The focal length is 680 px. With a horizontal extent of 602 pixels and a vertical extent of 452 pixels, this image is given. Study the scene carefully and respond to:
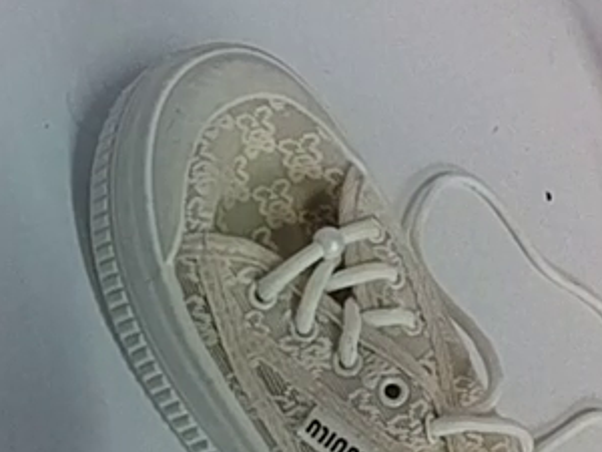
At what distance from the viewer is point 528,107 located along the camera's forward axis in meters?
0.356

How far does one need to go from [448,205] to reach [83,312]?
169 mm

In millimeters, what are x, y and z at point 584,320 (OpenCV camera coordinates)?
(145, 44, 326)

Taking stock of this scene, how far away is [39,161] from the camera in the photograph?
0.760 feet

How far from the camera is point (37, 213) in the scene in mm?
225

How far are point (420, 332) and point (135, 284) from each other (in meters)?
0.089

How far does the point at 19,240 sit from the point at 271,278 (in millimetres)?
91

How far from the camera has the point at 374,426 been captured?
18.6 centimetres

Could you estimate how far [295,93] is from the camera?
227 mm

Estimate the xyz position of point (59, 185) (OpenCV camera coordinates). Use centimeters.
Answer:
(-8.5, -1.5, 23.2)

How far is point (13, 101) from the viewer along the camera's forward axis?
235 mm

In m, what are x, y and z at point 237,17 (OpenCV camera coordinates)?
(-0.025, -0.092, 0.291)

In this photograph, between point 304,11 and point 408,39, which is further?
point 408,39

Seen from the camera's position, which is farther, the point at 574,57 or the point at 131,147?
the point at 574,57

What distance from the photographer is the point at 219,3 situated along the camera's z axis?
0.290 metres

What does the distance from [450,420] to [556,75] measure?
0.259 metres

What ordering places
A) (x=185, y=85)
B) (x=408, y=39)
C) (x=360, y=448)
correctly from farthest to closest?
(x=408, y=39)
(x=185, y=85)
(x=360, y=448)

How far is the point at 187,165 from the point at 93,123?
6.5 cm

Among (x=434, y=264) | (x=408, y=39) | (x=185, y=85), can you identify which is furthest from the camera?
(x=408, y=39)

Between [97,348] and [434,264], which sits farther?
[434,264]

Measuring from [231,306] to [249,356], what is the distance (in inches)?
0.61

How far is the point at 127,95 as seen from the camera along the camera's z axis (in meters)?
0.219

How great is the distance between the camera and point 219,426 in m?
0.198
